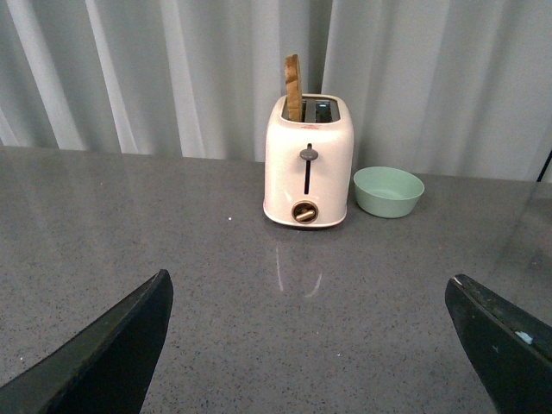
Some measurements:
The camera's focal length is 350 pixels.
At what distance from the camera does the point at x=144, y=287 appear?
89 mm
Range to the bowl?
656 mm
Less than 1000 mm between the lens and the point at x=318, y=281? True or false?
true
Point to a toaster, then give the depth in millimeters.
x=307, y=163, 472 mm
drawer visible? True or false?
false
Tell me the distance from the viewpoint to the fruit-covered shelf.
fruit-covered shelf not found
